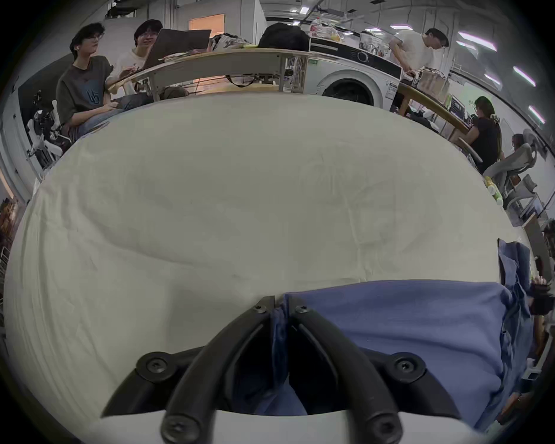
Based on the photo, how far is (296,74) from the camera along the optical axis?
0.686m

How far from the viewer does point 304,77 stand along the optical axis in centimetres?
67.8

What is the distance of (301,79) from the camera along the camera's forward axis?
0.697 meters

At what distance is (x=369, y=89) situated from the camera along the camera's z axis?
0.693 meters
